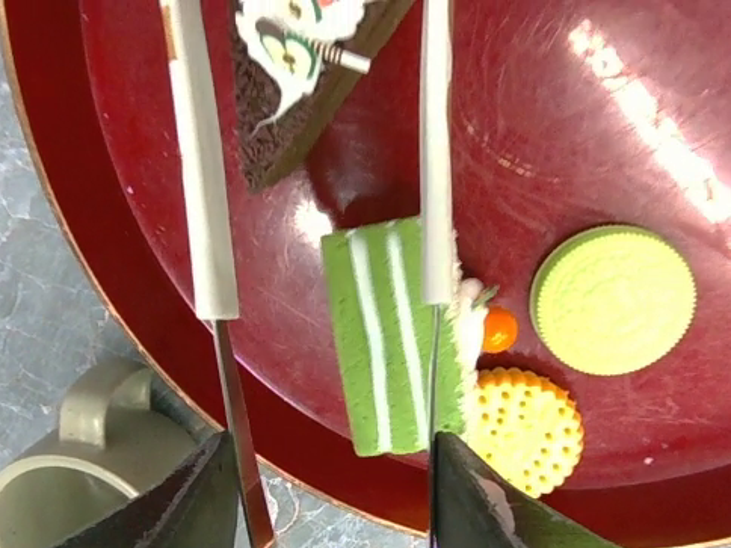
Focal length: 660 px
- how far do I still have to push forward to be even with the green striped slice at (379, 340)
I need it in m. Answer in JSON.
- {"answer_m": 0.038}
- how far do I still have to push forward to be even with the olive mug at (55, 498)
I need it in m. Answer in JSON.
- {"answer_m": 0.031}
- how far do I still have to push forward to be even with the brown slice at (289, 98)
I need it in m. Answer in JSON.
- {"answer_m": 0.055}
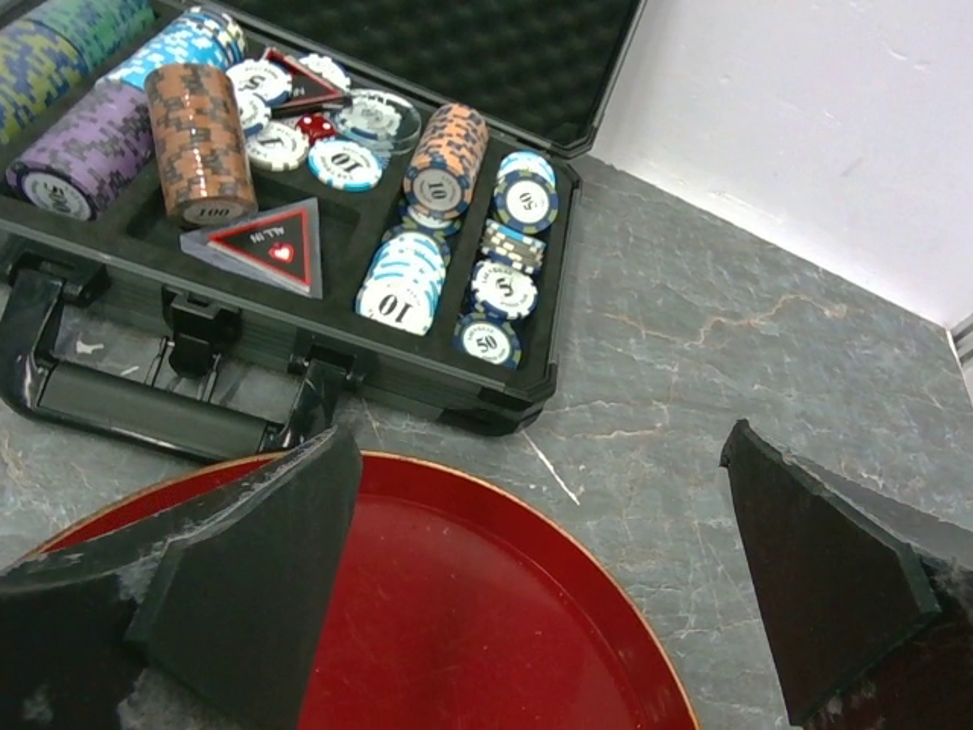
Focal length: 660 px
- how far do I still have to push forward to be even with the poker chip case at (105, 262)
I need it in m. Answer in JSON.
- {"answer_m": 0.130}
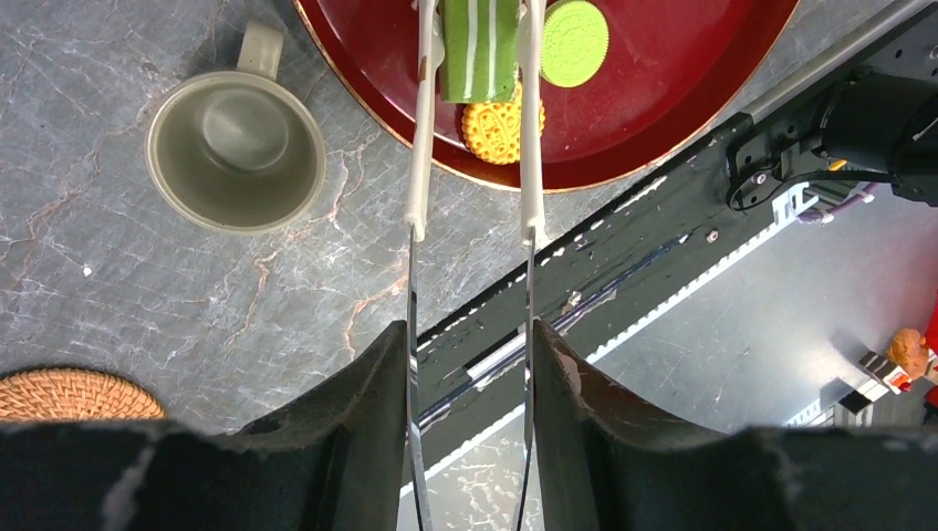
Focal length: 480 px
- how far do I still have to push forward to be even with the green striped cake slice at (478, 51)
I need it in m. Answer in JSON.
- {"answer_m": 0.132}
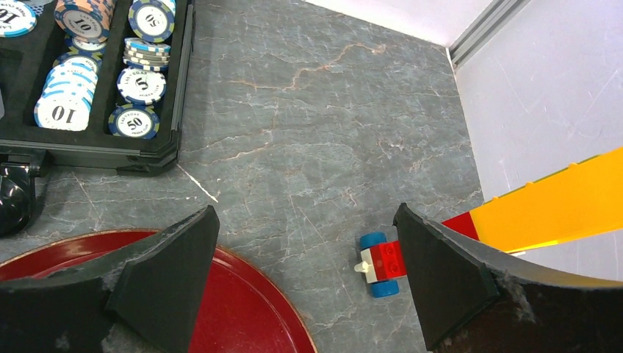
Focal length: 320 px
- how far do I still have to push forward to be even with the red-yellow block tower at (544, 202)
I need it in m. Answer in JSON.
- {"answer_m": 0.017}
